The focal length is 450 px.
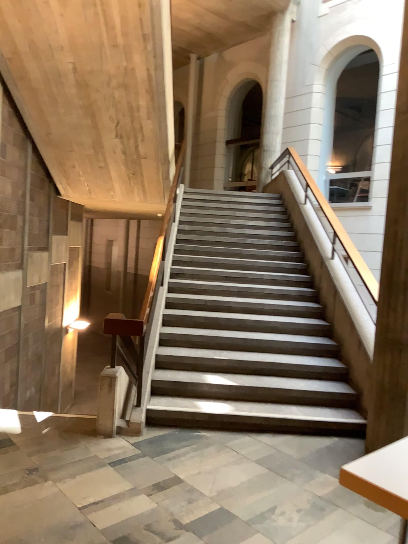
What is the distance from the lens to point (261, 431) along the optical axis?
384 centimetres

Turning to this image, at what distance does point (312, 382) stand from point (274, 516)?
1823 millimetres

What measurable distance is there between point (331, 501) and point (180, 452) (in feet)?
3.70

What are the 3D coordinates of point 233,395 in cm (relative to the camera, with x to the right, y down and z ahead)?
(29, 121, 422)

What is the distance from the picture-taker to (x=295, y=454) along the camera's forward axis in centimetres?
347

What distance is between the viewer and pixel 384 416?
3436 mm

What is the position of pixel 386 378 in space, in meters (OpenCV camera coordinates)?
(1.39, 0.85, 3.40)

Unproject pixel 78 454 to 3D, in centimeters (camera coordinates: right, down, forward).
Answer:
(-90, 136, 323)

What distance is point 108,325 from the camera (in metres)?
3.97

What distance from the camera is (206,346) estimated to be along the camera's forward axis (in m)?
4.66

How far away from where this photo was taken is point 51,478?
290 cm

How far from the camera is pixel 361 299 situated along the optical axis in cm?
449

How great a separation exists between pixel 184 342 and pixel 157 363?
16.3 inches

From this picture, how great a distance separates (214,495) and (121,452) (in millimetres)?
826

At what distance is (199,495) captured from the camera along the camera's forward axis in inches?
111

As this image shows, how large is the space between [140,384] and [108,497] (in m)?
1.37

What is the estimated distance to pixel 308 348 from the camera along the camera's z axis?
15.5 ft
